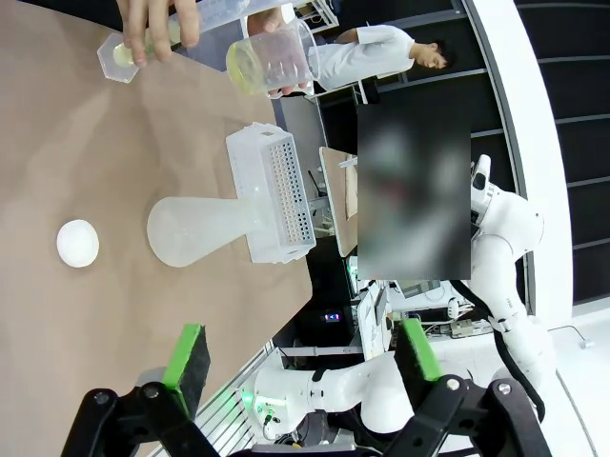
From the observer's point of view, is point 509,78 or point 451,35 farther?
point 451,35

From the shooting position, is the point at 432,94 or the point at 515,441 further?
the point at 432,94

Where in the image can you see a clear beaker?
(274, 59)

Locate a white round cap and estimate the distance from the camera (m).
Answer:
(77, 243), 0.327 m

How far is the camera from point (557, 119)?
3499mm

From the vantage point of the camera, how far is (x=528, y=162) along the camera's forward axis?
376.1 cm

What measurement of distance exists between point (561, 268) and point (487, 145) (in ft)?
6.58

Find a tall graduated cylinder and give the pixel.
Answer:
[129, 49]

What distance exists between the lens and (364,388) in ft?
2.52

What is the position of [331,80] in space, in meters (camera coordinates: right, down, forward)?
(0.198, -1.120, 2.328)

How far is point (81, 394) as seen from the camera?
292mm

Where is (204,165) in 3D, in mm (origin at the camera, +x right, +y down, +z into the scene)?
(-180, -126, 597)

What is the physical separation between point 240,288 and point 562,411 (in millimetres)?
3416

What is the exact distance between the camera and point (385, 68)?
7.150ft

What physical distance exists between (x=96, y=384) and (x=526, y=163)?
15.722 feet

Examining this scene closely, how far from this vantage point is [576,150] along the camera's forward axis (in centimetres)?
347.1

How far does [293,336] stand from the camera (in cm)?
265.2

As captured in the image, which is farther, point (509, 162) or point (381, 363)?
point (509, 162)

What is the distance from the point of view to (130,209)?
1.377ft

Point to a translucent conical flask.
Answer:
(195, 229)

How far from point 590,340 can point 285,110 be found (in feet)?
15.30
